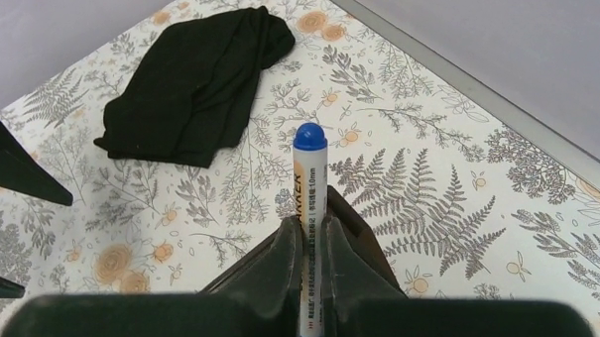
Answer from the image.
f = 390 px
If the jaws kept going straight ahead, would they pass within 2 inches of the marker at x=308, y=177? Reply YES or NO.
YES
